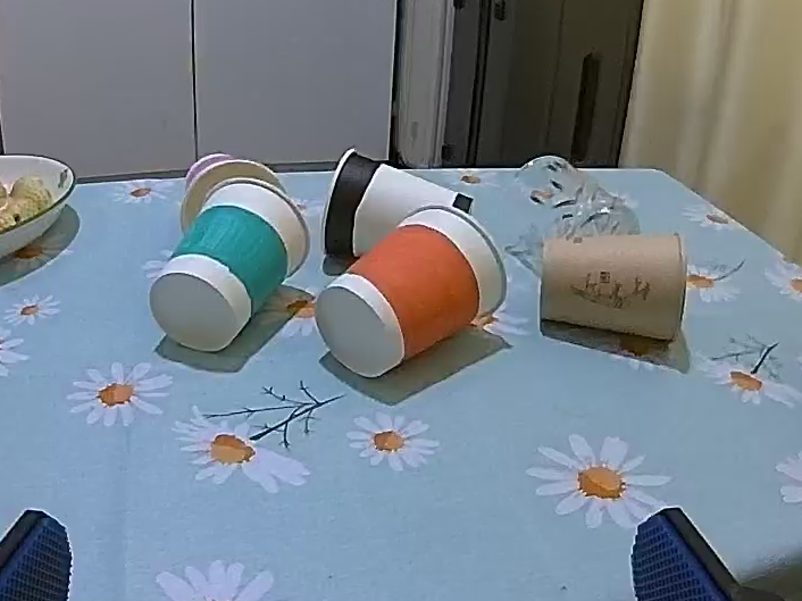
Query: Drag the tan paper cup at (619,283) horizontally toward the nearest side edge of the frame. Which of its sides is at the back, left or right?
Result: Left.
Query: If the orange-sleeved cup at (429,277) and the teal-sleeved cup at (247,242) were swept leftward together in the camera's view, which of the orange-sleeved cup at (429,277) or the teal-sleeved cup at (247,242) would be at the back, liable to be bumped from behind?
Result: The orange-sleeved cup.
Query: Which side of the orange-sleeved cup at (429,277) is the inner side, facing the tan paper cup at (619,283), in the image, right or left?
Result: Right.
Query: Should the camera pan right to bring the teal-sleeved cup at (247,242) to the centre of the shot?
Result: No.
